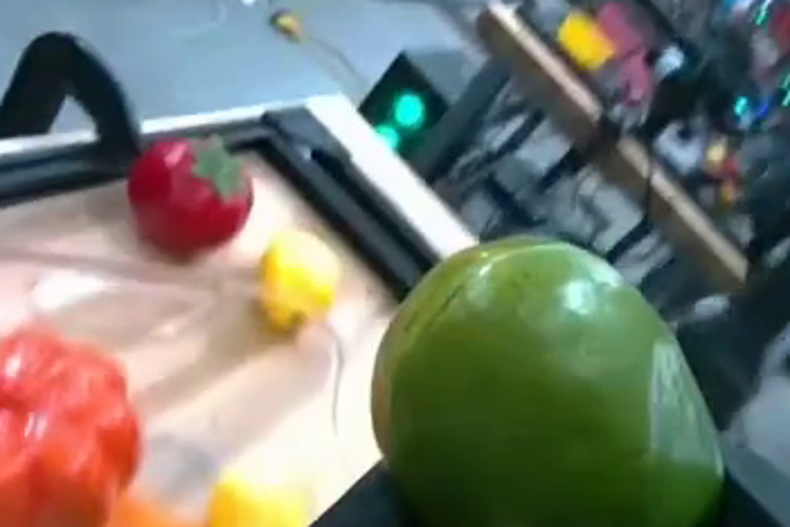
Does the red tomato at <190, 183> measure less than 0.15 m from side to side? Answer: Yes
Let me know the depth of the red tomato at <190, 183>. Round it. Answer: Close to 0.41 m.
